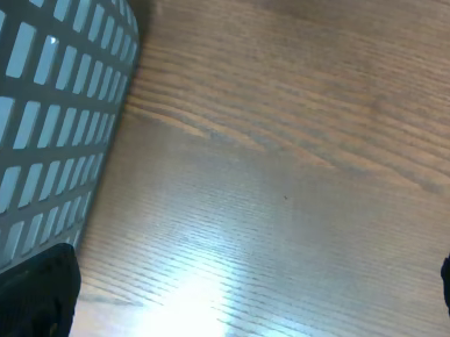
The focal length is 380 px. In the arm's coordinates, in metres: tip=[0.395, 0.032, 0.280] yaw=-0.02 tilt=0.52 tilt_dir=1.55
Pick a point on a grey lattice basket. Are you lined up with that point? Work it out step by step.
Grey lattice basket: at (11, 28)
Going straight down, the gripper lands at: (255, 184)
Gap right in the image: about -0.112 m
Gap up in the image: about 0.085 m
Image right, in the arm's axes = (cos(yaw), sin(yaw)) = (cos(-0.02), sin(-0.02)) = (1.000, -0.020)
Image up, in the arm's axes = (-sin(yaw), cos(yaw)) = (0.020, 1.000)
Move = gap right * image right + gap up * image up = -0.112 * (1.000, -0.020) + 0.085 * (0.020, 1.000) = (-0.110, 0.087) m
Goal = tip + move = (0.395, 0.032) + (-0.110, 0.087) = (0.285, 0.119) m
Length of the move = sqrt((-0.110)^2 + 0.087^2) = 0.140 m
Lined up (within 0.02 m)? 0.140 >= 0.02, so no
